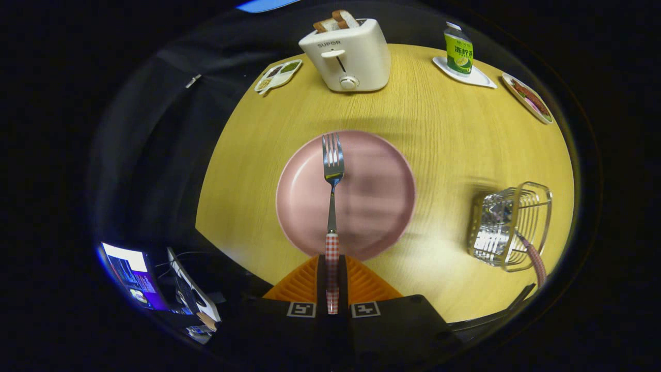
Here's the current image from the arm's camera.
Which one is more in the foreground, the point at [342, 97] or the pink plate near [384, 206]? The pink plate near [384, 206]
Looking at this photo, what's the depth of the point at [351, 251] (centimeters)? About 21.4 cm
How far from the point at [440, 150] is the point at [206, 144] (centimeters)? About 95.7 cm
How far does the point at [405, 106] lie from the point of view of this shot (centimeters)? About 23.9 cm
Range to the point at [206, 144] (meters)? About 0.657 m
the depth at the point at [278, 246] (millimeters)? About 267 mm
